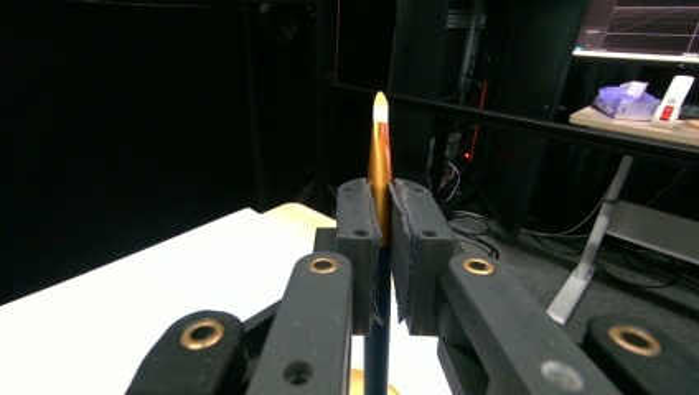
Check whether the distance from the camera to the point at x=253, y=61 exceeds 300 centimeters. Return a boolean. False
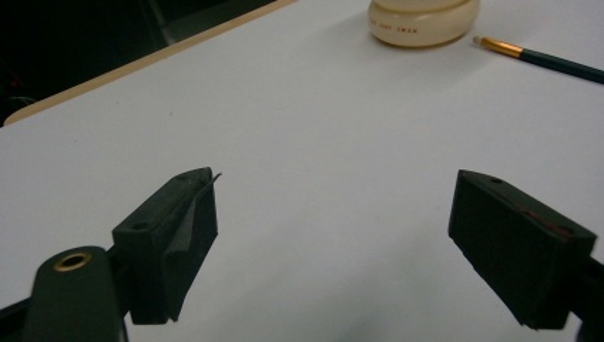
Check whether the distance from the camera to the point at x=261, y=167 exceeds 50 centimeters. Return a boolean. False
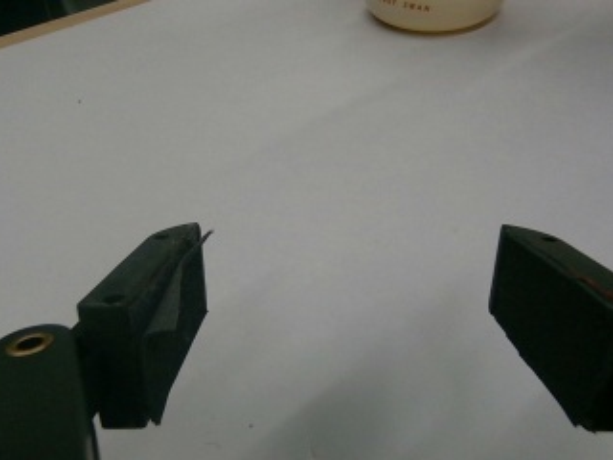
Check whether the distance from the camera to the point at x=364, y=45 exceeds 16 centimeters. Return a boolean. True
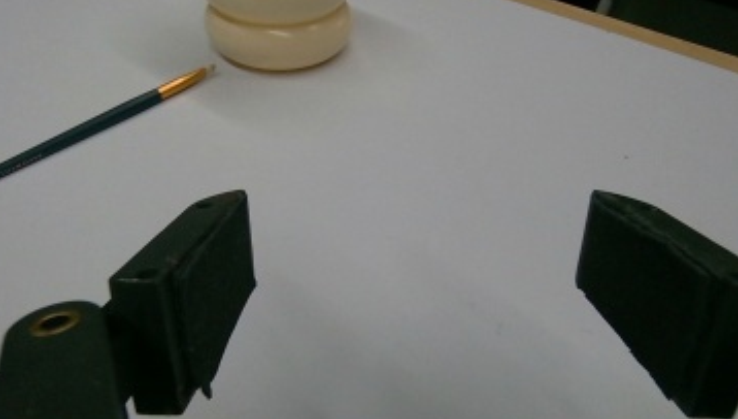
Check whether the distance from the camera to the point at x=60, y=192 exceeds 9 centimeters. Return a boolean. True
